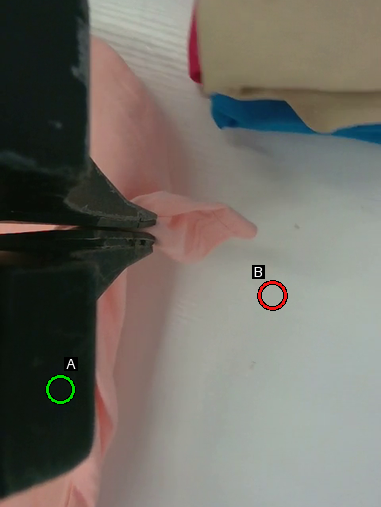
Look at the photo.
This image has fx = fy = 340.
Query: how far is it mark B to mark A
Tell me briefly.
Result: Mark B and mark A are 21.9 cm apart.
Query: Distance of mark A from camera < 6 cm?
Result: Yes.
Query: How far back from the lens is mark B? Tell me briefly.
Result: Mark B has a depth from the camera of 23.9 cm.
